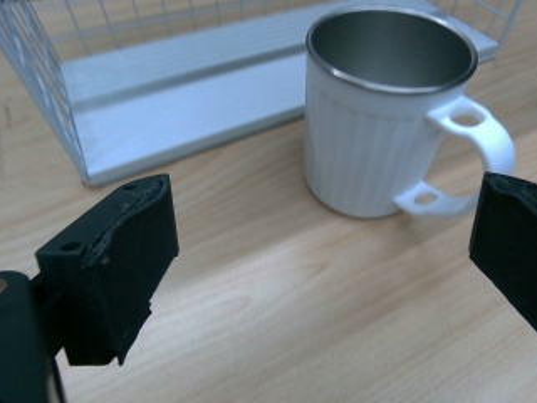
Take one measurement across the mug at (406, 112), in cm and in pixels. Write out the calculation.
True size ≈ 9.1 cm
Edge pixels: (306, 112), (489, 112)
Size in pixels = 489 - 306 = 183 px
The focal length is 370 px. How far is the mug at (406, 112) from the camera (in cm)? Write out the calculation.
Depth = focal length · true size / size in pixels = 370 · 9.1 / 183 = 18.4 cm
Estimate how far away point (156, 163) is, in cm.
25.9
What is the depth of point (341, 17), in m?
0.205
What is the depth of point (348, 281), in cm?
21.1
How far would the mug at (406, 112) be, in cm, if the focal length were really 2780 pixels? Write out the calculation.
Depth = focal length · true size / size in pixels = 2780 · 9.1 / 183 = 138.2 cm
